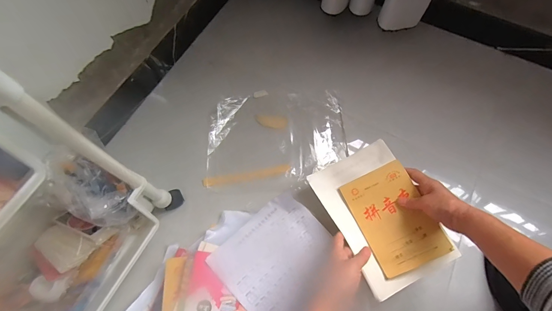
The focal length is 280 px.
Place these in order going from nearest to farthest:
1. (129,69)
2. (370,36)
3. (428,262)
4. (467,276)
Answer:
(428,262) < (467,276) < (129,69) < (370,36)

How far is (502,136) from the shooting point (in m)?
0.717

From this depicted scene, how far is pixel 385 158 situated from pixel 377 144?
0.034 meters

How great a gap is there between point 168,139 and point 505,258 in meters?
0.635

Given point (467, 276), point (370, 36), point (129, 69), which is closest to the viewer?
point (467, 276)

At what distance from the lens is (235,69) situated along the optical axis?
77.4 cm

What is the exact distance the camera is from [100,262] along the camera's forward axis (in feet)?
1.545

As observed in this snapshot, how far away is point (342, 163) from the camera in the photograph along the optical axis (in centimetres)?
60.2

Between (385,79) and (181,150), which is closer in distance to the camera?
(181,150)

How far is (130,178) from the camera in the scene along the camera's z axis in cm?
44.2

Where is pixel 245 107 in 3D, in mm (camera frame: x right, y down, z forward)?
(-75, -118, 699)

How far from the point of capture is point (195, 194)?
621mm

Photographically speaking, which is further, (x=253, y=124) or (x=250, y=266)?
(x=253, y=124)

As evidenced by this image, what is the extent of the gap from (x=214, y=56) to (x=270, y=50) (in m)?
0.158

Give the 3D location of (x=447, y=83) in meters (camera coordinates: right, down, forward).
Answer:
(0.454, -0.189, 0.750)

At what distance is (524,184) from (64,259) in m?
0.962

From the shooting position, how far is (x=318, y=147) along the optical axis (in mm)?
669

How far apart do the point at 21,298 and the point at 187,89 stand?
1.699 feet

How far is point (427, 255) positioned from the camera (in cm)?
49.7

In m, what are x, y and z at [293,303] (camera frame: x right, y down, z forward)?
(0.032, 0.272, 0.522)

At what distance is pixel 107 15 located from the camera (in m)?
0.549

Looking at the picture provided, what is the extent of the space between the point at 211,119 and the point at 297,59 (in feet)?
0.971

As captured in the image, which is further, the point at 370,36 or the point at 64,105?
the point at 370,36
